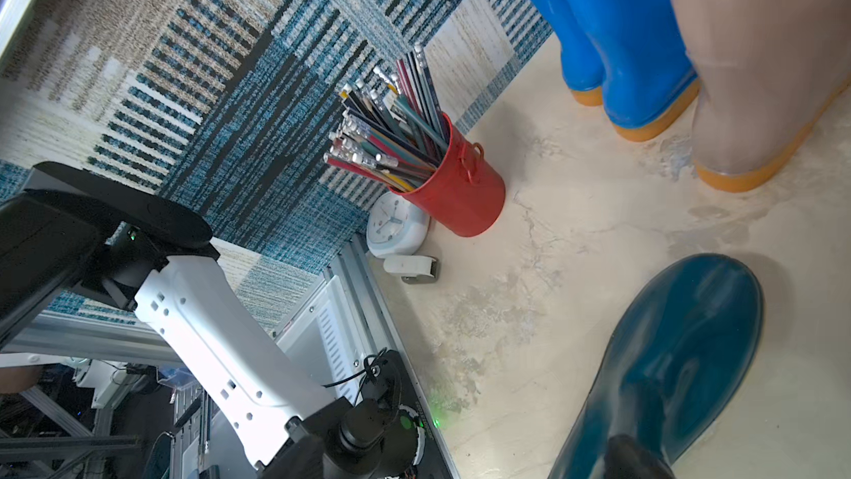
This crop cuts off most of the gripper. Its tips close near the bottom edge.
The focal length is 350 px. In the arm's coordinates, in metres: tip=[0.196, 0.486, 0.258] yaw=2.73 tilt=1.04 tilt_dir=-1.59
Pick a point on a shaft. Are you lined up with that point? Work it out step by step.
Shaft: pixel (669, 362)
Going straight down, the gripper lands at: (631, 450)
Error right in the picture ≈ 0.044 m
Error up in the picture ≈ 0.053 m
Picture right, in the arm's axes = (cos(yaw), sin(yaw)) = (cos(2.73), sin(2.73)) = (-0.916, 0.400)
Picture up, in the arm's axes = (-sin(yaw), cos(yaw)) = (-0.400, -0.916)
Move = error right × picture right + error up × picture up = 0.044 × (-0.916, 0.400) + 0.053 × (-0.400, -0.916) = (-0.062, -0.031) m
Target = tip + move = (0.196, 0.486) + (-0.062, -0.031) = (0.134, 0.455) m
Length of the move = √((-0.062)² + (-0.031)²) = 0.069 m
Lined up (within 0.02 m)? 0.069 ≥ 0.02, so no
